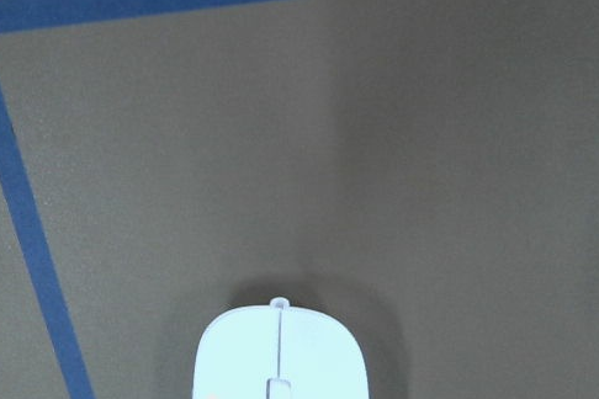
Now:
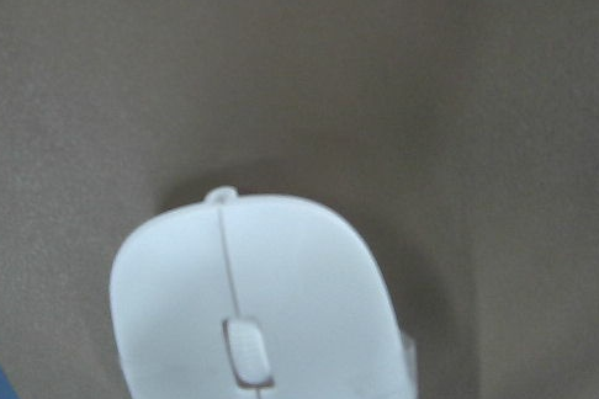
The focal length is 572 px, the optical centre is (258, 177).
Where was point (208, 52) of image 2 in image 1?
[337, 199]
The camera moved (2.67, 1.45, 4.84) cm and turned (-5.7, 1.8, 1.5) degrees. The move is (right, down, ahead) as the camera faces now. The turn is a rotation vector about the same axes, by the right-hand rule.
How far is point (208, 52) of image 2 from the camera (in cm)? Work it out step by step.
In image 1: (337, 199)
Lens distortion: small
With the camera's turn undone = (337, 199) rotated by (5.7, -1.8, -1.5) degrees = (319, 140)
Shift in x = 319 - 208 = 111 px
Pixels from centre = 319 - 258 = 61 px
Depth = (focal length * move right - pixels from centre * move ahead) / shift = (572 * 2.67 - 61 * 4.84) / 111 = (1527.24 - 295.24) / 111 = 1232 / 111 = 11.1 cm
